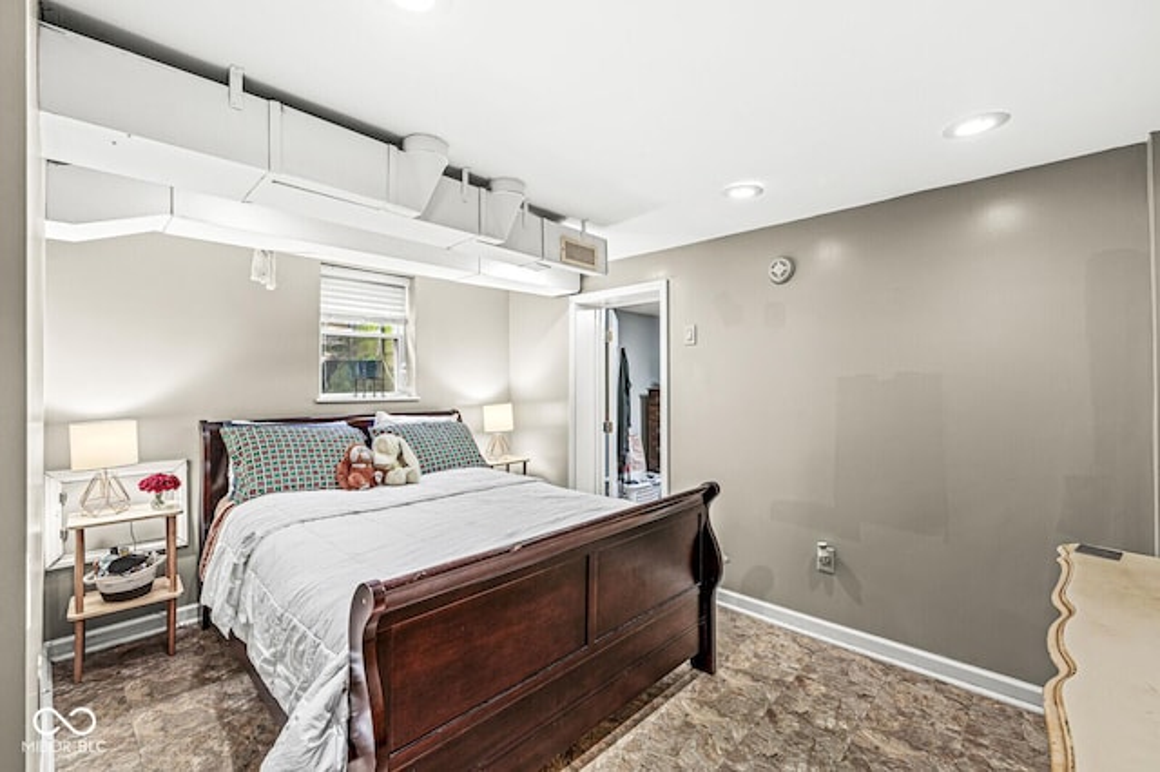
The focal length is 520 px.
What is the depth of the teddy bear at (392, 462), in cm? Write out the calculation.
Endpoints: (392, 432), (392, 485)
Physical size ≈ 33.2 cm
Size in pixels = 485 − 432 = 53 px
Distance from the camera = focal length × physical size ÷ size in pixels = 520 × 33.2 ÷ 53 = 325.7 cm
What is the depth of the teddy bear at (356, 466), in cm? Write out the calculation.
Endpoints: (335, 474), (382, 474)
Physical size ≈ 28.2 cm
Size in pixels = 382 − 335 = 47 px
Distance from the camera = focal length × physical size ÷ size in pixels = 520 × 28.2 ÷ 47 = 312.0 cm
